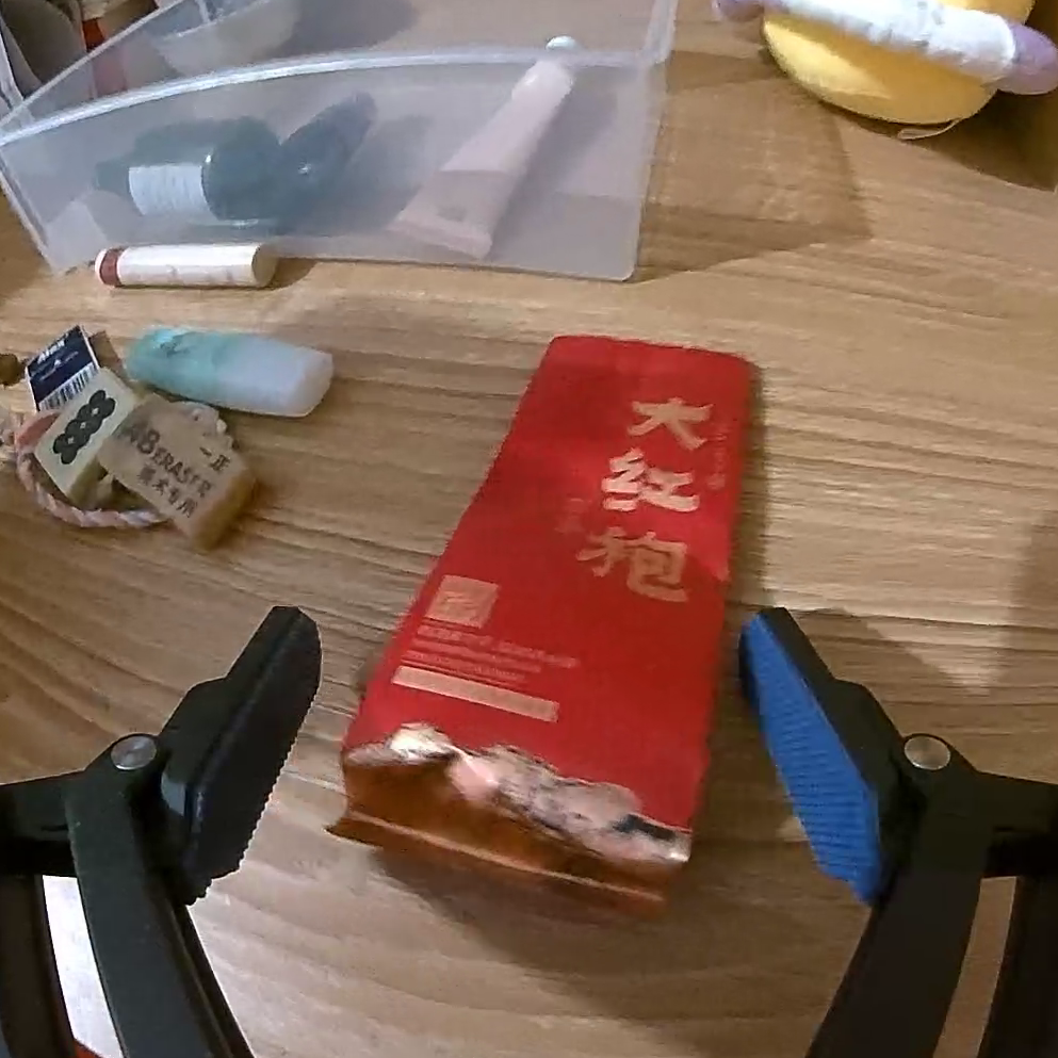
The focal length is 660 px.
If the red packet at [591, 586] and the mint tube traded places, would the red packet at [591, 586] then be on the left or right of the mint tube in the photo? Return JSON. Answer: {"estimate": "left"}
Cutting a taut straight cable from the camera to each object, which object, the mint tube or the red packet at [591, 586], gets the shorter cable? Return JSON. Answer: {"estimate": "the red packet"}
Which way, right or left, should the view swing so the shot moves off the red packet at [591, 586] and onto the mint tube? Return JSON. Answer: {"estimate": "left"}
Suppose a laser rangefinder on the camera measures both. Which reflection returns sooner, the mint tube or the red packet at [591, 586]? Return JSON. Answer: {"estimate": "the red packet"}
